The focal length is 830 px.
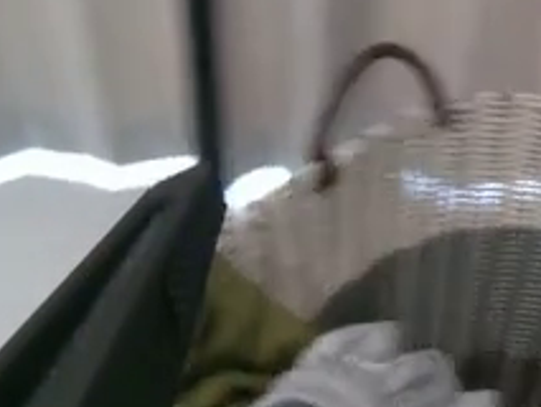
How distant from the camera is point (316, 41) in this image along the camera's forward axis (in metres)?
1.217

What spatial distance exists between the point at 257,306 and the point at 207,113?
19.8cm

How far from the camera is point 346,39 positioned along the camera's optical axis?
121.1cm

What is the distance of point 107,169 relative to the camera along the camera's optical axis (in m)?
1.414

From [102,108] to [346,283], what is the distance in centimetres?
78.6

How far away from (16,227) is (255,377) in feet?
3.031

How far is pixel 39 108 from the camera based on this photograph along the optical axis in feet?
4.628

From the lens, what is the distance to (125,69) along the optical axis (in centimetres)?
133.8

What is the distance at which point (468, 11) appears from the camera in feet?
3.856

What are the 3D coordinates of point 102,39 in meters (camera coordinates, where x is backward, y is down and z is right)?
(-1.309, -0.244, -0.239)

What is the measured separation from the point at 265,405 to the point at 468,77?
95.1cm

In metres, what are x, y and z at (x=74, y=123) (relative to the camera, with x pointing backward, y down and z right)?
(-1.410, -0.128, -0.299)

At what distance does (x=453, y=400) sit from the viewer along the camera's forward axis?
0.410m

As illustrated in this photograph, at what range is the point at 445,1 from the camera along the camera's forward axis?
1173 mm

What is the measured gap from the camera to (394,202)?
0.680 m

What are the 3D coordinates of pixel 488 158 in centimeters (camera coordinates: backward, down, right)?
(-70.6, -4.0, 19.2)
